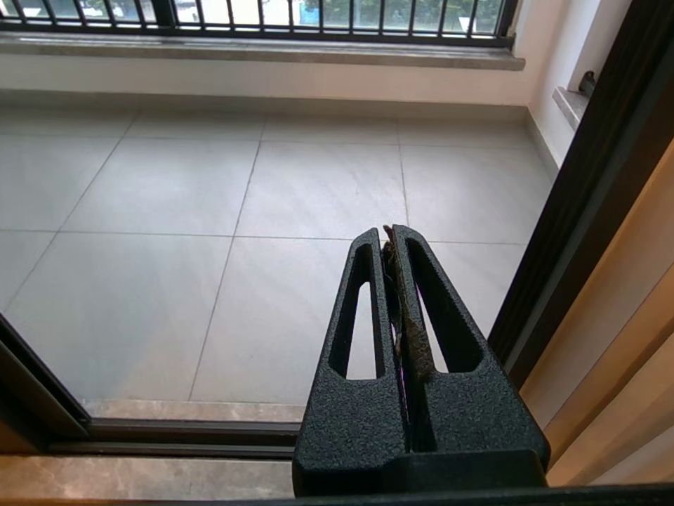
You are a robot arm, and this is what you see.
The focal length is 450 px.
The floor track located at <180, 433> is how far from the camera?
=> Roughly 3.4 ft
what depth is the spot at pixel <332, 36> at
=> Roughly 6.4 ft
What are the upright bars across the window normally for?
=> Safety, to prevent falls
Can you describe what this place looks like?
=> The view looks through a dark-framed doorway onto an empty area with large pale grey floor tiles. At the far side is a low white wall with a stone ledge and black bars above it, with greenery beyond. Tan folds of what looks like a curtain hang on the right, and a black two-jawed gripper is in the foreground.
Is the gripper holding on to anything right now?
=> The black jaws are almost closed, with only some thin brownish material visible between them.
